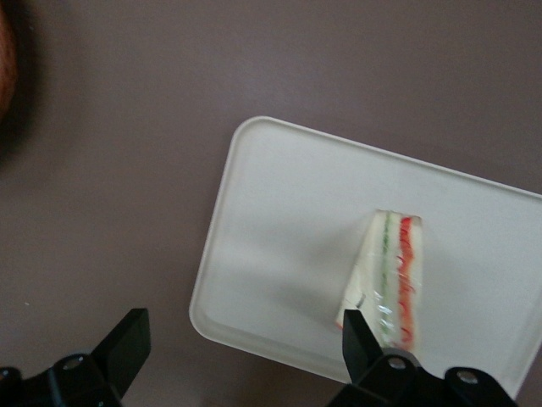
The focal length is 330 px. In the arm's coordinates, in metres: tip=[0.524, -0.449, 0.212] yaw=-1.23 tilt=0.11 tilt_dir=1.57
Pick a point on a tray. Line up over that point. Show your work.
Tray: at (279, 229)
Spot straight below the gripper: (281, 230)
Error right in the picture ≈ -0.002 m
Error up in the picture ≈ 0.002 m
Picture right, in the arm's axes = (cos(yaw), sin(yaw)) = (cos(-1.23), sin(-1.23)) = (0.334, -0.942)
Picture up, in the arm's axes = (-sin(yaw), cos(yaw)) = (0.942, 0.334)
Move = error right × picture right + error up × picture up = -0.002 × (0.334, -0.942) + 0.002 × (0.942, 0.334) = (0.001, 0.003) m
Target = tip + move = (0.524, -0.449) + (0.001, 0.003) = (0.525, -0.446) m
Distance to move = √(0.001² + 0.003²) = 0.003 m
Already lined up (within 0.02 m)? 0.003 < 0.02, so yes
